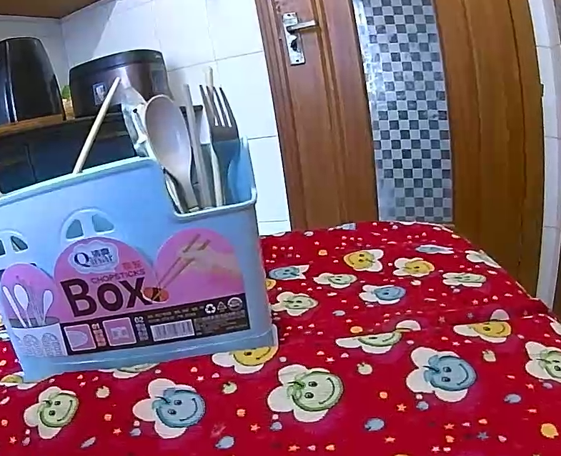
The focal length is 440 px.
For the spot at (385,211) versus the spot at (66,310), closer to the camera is the spot at (66,310).
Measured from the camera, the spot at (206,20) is 1.4 metres away.
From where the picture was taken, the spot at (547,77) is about 1.2 metres away.
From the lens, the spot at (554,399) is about 0.2 metres away.
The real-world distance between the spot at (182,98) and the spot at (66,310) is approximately 1.4 metres.
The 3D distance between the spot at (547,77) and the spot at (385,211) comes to 0.7 metres.
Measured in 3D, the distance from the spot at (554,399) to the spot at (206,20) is 1.5 metres.
